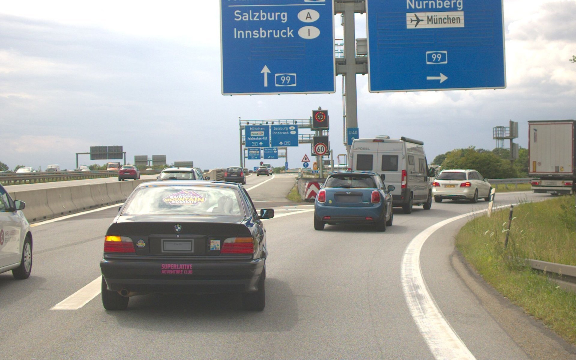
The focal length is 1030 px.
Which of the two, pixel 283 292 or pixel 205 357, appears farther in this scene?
pixel 283 292

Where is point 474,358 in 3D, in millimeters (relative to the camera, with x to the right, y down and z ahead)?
(1496, 1433, 8151)

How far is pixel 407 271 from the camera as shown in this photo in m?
14.8

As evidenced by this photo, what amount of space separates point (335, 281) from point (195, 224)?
385 cm

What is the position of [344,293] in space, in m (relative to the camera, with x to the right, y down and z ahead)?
(0.70, 1.39, 12.25)

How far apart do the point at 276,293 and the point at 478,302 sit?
7.71 ft

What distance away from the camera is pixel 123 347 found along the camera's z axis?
867cm

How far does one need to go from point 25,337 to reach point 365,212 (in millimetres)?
15537

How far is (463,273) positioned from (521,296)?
3.21m

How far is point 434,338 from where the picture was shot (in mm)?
9168

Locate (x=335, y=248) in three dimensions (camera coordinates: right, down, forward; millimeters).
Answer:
(921, 1332, 19061)

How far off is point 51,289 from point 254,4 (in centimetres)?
4051

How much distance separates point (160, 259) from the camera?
9732mm

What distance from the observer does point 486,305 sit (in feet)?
36.9

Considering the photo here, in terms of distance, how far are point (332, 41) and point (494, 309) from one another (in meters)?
41.8

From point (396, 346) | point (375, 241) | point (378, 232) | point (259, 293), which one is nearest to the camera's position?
point (396, 346)

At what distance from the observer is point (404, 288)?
509 inches

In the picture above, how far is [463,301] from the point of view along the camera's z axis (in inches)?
456

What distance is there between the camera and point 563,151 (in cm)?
5443

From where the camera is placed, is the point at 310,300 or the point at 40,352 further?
the point at 310,300

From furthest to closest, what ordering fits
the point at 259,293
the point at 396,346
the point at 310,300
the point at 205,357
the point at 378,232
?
the point at 378,232 > the point at 310,300 > the point at 259,293 > the point at 396,346 > the point at 205,357

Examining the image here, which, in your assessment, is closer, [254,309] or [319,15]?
[254,309]

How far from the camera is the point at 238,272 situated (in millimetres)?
9635
